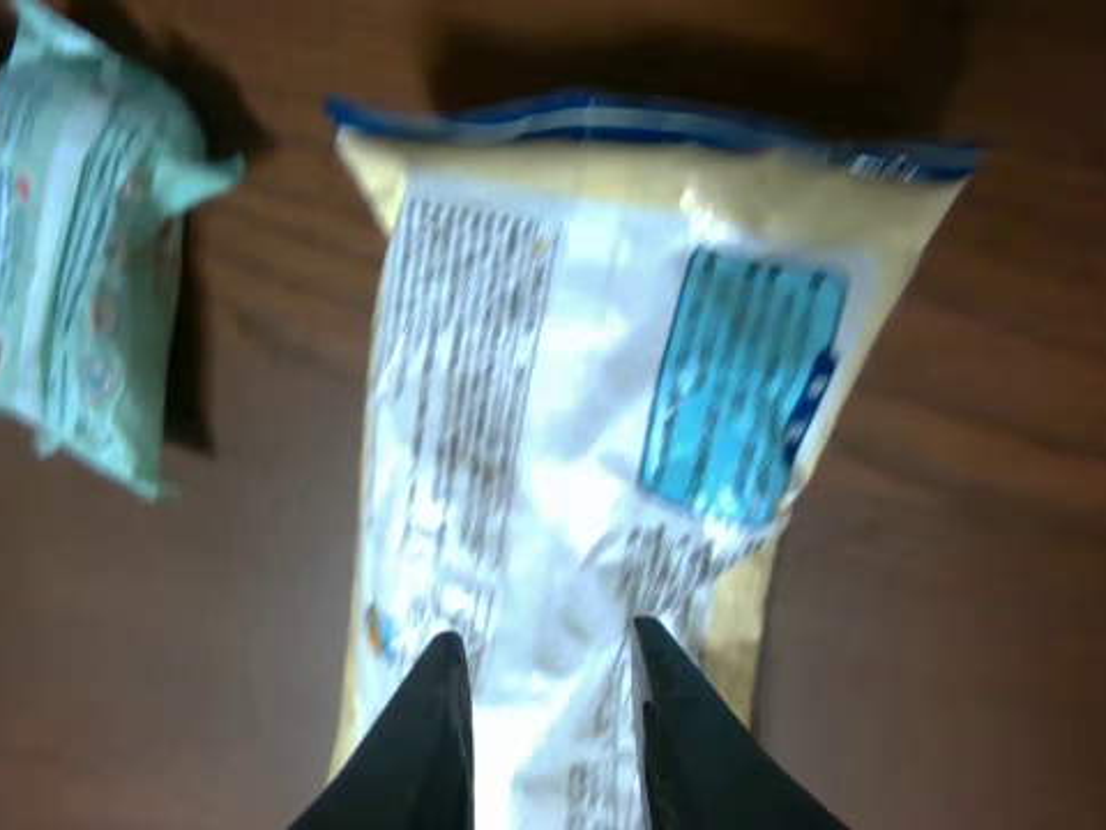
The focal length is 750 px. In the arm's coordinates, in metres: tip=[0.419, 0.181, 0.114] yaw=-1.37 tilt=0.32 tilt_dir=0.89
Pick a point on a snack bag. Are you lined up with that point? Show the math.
Snack bag: at (95, 174)
Going straight down, the gripper lands at: (599, 496)
Gap right in the picture ≈ -0.131 m
Gap up in the picture ≈ 0.076 m
Picture right, in the arm's axes = (cos(yaw), sin(yaw)) = (cos(-1.37), sin(-1.37)) = (0.199, -0.980)
Picture up, in the arm's axes = (-sin(yaw), cos(yaw)) = (0.980, 0.199)
Move = gap right · picture right + gap up · picture up = -0.131 · (0.199, -0.980) + 0.076 · (0.980, 0.199) = (0.048, 0.144) m
New position = tip + move = (0.419, 0.181) + (0.048, 0.144) = (0.467, 0.325) m
Distance to move = √(0.048² + 0.144²) = 0.152 m
Lined up (within 0.02 m)? 0.152 ≥ 0.02, so no
